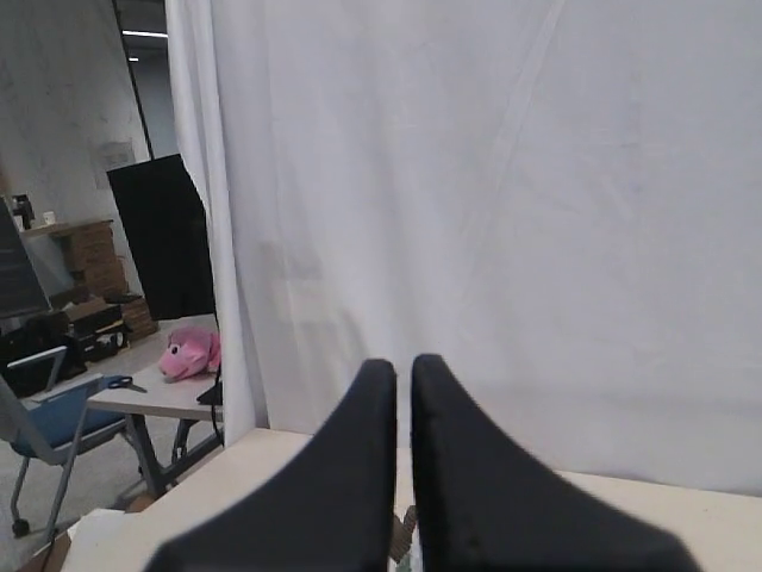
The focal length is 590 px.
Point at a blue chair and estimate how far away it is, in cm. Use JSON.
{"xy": [61, 429], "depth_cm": 198.1}
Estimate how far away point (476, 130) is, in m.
0.764
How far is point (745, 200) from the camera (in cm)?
64.6
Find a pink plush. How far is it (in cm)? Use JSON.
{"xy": [191, 352], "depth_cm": 142.9}
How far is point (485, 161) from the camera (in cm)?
77.2
